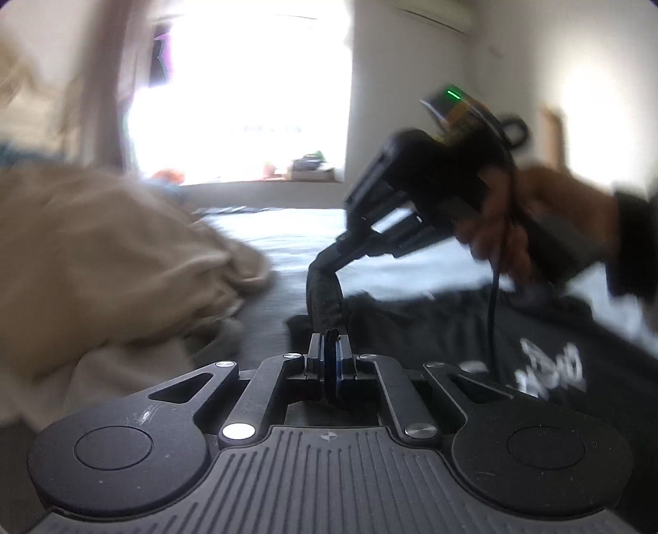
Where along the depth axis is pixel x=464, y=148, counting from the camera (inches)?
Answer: 7.8
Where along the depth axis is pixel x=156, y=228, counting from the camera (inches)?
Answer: 12.6
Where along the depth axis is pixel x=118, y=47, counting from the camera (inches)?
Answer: 48.3
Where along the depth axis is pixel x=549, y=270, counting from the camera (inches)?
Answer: 6.4
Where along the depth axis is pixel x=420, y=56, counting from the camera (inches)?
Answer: 79.9
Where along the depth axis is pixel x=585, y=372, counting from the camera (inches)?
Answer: 9.1
